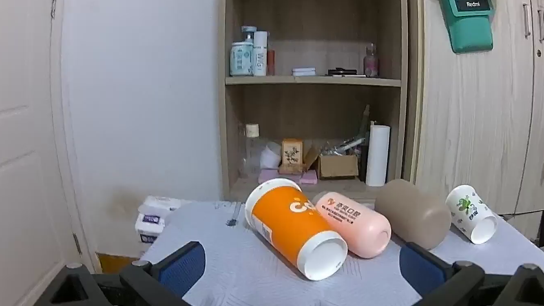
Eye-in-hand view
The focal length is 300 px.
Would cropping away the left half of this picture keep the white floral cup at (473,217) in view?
yes

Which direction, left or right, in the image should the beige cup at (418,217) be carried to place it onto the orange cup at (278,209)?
left

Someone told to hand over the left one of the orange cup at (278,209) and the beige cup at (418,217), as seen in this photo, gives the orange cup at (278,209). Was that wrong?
no

